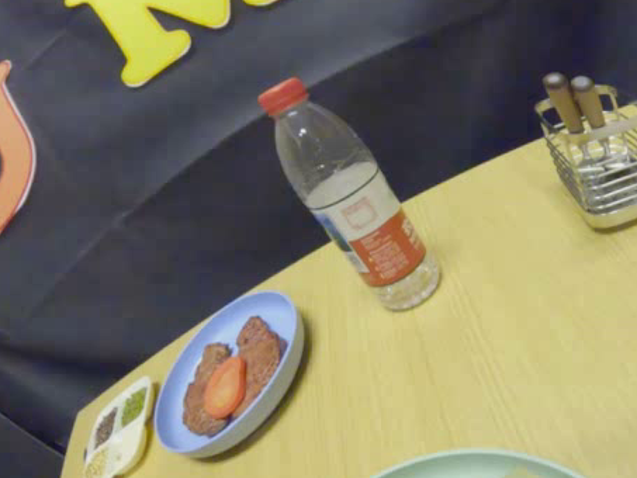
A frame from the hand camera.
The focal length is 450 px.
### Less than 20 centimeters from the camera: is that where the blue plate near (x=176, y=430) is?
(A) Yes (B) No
B

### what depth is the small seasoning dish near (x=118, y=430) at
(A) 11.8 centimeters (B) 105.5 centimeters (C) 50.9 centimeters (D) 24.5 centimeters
C

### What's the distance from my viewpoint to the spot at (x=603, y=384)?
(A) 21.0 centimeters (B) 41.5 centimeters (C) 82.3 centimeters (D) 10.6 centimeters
A

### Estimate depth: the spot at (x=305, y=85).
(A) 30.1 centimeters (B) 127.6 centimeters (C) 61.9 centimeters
C

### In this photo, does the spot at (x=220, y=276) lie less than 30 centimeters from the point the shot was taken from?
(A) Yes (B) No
B

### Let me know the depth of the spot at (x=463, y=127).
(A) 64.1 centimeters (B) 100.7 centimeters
A

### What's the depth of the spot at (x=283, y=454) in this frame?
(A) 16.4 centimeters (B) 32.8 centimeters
B

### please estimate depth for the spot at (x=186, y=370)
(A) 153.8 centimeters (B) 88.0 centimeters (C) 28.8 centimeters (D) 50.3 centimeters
D

